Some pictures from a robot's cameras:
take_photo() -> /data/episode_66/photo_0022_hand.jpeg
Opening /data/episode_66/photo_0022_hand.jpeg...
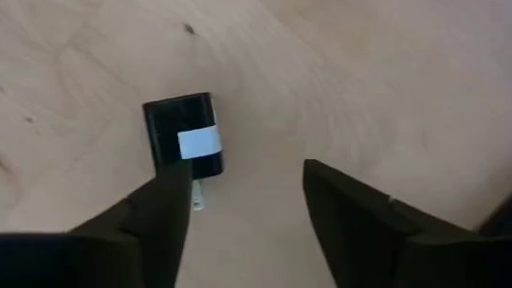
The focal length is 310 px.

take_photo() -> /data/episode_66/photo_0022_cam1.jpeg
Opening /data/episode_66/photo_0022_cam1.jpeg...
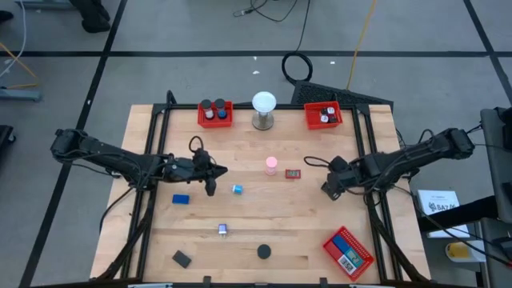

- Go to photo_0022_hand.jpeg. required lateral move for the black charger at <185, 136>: left
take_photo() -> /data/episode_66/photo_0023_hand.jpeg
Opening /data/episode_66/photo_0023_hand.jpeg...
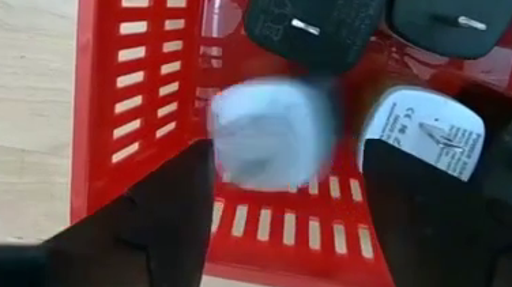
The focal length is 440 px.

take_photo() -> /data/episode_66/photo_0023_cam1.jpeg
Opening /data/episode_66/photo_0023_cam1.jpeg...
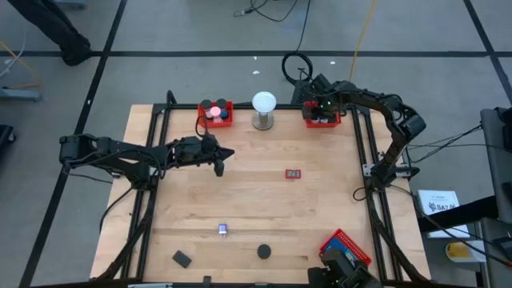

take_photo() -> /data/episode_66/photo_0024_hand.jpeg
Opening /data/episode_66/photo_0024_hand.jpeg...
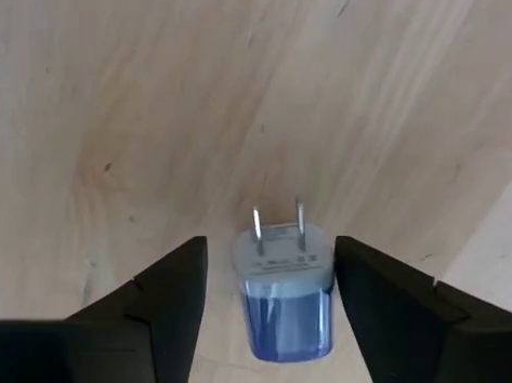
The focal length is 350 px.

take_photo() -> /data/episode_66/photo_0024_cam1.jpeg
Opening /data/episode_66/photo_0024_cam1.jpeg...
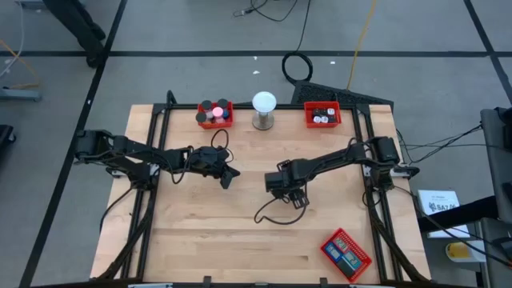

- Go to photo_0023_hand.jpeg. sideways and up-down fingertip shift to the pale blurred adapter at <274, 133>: left 4 mm / up 6 mm
